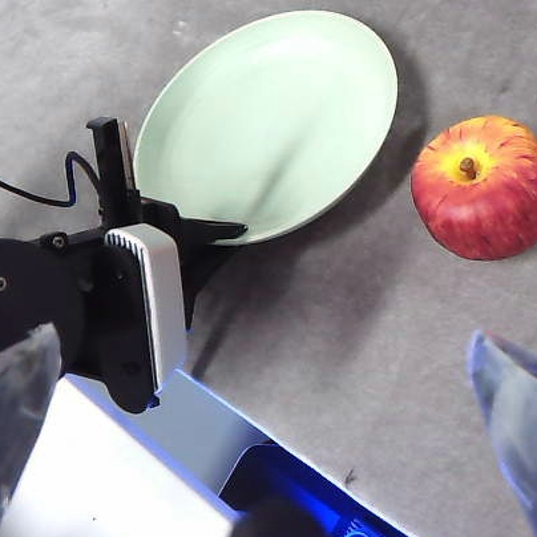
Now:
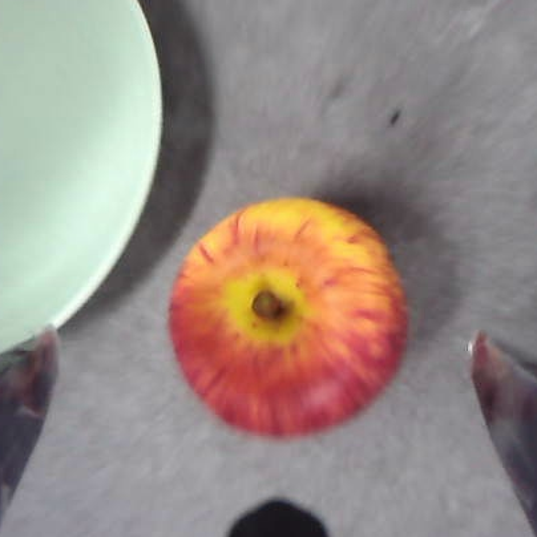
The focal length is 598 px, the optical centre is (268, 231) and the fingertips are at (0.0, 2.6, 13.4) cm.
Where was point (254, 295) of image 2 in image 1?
[461, 160]
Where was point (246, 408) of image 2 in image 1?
[459, 213]
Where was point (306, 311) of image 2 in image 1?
[490, 163]
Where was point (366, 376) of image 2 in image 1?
[528, 189]
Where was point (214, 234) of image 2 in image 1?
[435, 139]
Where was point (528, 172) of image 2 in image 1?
out of view
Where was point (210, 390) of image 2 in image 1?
[438, 208]
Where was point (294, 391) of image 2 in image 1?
[487, 200]
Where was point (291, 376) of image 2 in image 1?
[484, 192]
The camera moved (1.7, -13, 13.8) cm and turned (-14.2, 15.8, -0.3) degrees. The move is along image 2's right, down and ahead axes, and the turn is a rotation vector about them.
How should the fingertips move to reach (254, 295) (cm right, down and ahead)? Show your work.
Match in image 1: (461, 160)
Lens distortion: small
Corrected for the turn = (461, 160) rotated by (14.2, -15.8, 0.3) degrees = (296, 9)
Shift in y = 9 - 295 = -286 px
Pixels from centre = 9 - 231 = -222 px
Depth = (focal length * move down - pixels from centre * move ahead) / shift = (598 * (-13) - (-222) * 13.8) / (-286) = (-7774 - (-3063.6)) / (-286) = -4710.4 / (-286) = 16.5 cm
Right of the camera = (x - centre x) * depth / focal length = (254 - 268) * 16.5 / 598 = -0.4 cm
Down from the camera = (y - centre y) * depth / focal length = (295 - 231) * 16.5 / 598 = 1.8 cm
Offset = (right, down, depth) - fingertips = (-0.4, 1.8, 16.5) - (0.0, 2.6, 13.4) = (-0.4, -0.8, 3.1) cm
Would the fingertips close on that exact spot? no
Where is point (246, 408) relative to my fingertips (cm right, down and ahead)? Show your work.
Match in image 1: (459, 213)
Lens distortion: small
Corrected for the turn = (459, 213) rotated by (14.2, -15.8, 0.3) degrees = (291, 65)
Shift in y = 65 - 408 = -343 px
Pixels from centre = 65 - 231 = -166 px
Depth = (focal length * move down - pixels from centre * move ahead) / shift = (598 * (-13) - (-166) * 13.8) / (-343) = (-7774 - (-2290.8)) / (-343) = -5483.2 / (-343) = 16.0 cm
Right of the camera = (x - centre x) * depth / focal length = (246 - 268) * 16.0 / 598 = -0.6 cm
Down from the camera = (y - centre y) * depth / focal length = (408 - 231) * 16.0 / 598 = 4.7 cm
Offset = (right, down, depth) - fingertips = (-0.6, 4.7, 16.0) - (0.0, 2.6, 13.4) = (-0.6, 2.1, 2.6) cm
Would the fingertips close on that exact spot? no
